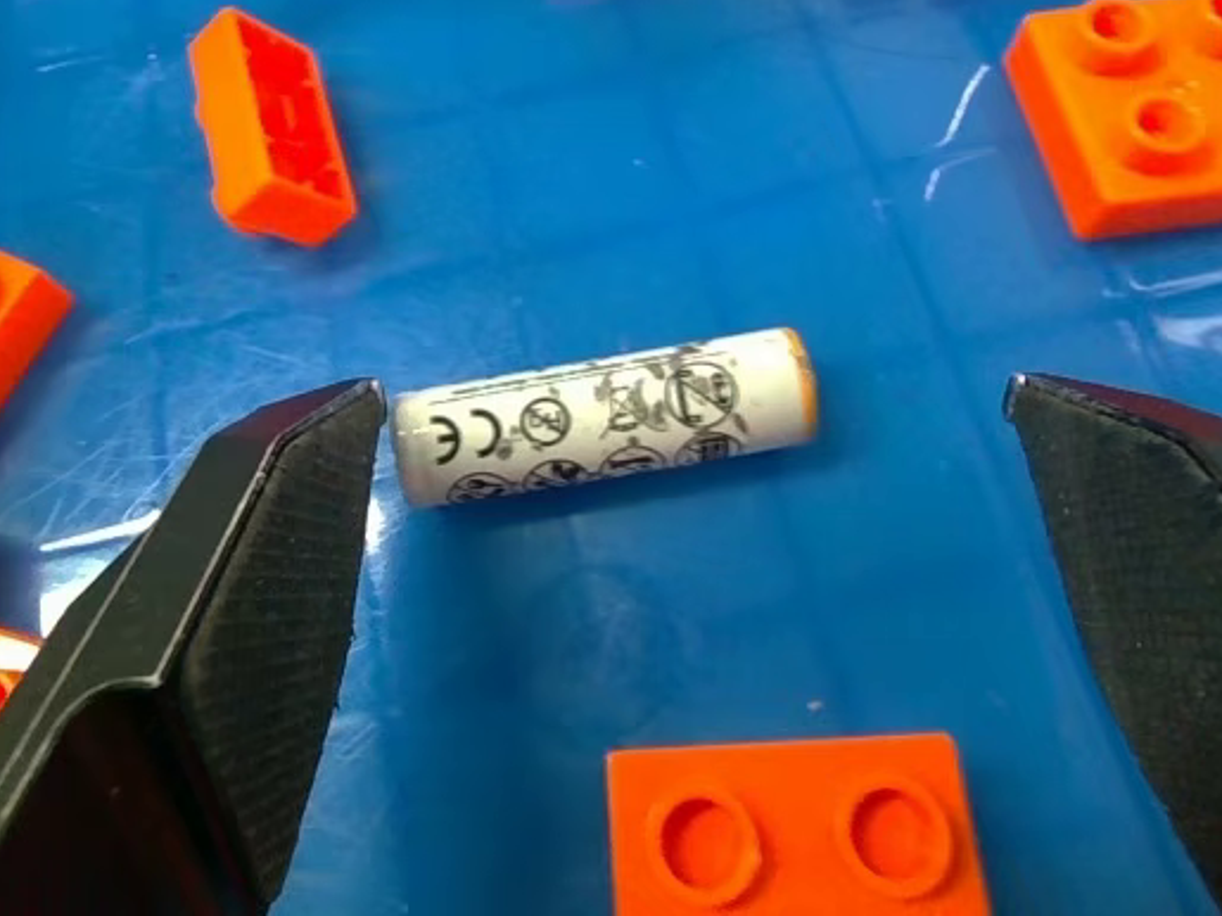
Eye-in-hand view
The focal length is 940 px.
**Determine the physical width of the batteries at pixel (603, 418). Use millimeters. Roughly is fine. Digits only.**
14

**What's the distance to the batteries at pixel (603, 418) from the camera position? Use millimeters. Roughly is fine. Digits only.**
107

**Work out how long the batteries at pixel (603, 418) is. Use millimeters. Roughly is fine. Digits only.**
49

